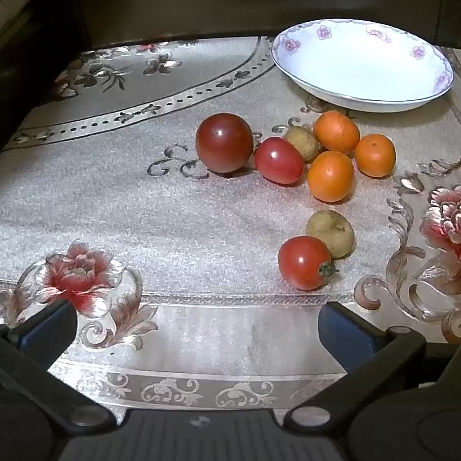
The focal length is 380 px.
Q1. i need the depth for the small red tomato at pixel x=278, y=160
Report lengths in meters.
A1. 0.243

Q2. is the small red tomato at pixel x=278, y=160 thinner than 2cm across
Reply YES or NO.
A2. NO.

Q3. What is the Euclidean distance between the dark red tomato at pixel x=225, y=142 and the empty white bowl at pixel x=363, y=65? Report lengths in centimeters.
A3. 21.3

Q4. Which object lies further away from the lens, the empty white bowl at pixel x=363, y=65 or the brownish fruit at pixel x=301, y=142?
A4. empty white bowl

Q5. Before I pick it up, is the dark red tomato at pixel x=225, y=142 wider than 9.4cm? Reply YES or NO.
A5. NO.

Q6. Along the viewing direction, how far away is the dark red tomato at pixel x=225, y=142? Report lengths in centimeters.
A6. 24.4

